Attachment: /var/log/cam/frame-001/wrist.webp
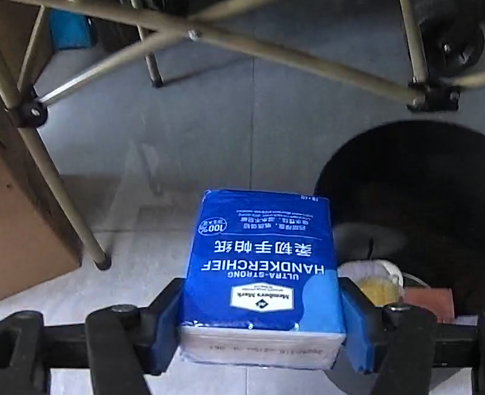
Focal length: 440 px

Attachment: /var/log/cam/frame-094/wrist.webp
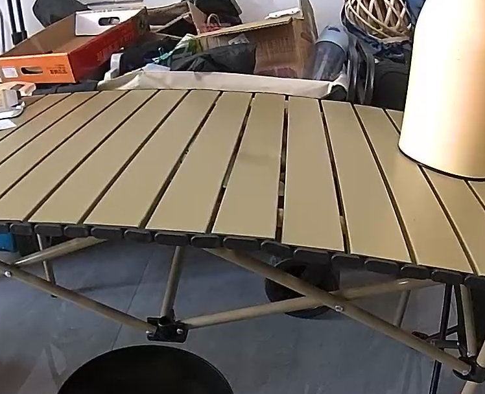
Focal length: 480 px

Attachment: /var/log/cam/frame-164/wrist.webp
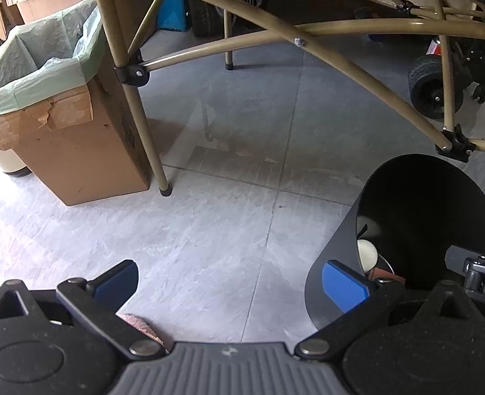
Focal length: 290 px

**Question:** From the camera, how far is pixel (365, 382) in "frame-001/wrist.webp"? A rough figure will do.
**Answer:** 0.43 m

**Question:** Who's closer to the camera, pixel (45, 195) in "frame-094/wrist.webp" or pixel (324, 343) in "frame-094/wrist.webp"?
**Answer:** pixel (45, 195) in "frame-094/wrist.webp"

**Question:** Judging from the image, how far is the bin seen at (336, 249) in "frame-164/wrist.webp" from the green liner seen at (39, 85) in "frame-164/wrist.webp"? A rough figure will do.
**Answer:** 0.42 m

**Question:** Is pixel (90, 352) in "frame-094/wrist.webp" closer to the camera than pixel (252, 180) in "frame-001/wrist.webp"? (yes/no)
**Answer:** no

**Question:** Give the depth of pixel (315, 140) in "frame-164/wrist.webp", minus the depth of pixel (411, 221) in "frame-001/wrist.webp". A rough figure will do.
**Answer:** 0.14 m

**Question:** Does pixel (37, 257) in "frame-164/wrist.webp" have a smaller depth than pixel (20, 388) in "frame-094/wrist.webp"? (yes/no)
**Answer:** yes

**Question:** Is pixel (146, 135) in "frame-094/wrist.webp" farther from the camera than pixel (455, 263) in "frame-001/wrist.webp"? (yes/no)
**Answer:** yes

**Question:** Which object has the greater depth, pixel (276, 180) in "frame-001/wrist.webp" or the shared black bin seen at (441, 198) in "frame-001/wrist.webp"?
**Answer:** pixel (276, 180) in "frame-001/wrist.webp"

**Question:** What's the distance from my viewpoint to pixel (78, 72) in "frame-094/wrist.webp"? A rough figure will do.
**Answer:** 0.97 m

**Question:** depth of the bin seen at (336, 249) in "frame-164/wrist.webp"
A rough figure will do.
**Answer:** 0.31 m

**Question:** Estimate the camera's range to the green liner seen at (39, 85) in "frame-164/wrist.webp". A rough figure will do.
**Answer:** 0.29 m

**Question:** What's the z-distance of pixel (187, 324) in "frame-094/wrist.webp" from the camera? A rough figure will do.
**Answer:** 0.57 m

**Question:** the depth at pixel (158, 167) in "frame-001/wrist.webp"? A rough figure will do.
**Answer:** 0.77 m

